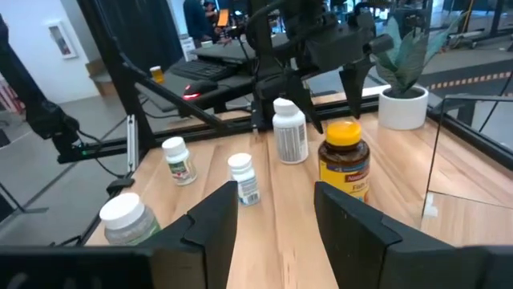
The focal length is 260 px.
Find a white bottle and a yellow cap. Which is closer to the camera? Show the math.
White bottle: at (289, 121), depth ≈ 49.6 cm
Yellow cap: at (345, 131), depth ≈ 34.9 cm
Depths: 34.9 < 49.6
Closer to the camera: yellow cap
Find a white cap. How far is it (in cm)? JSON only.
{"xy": [122, 211], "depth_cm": 31.7}
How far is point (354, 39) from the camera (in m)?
0.282
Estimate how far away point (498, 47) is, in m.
3.488
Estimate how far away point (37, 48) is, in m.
4.492
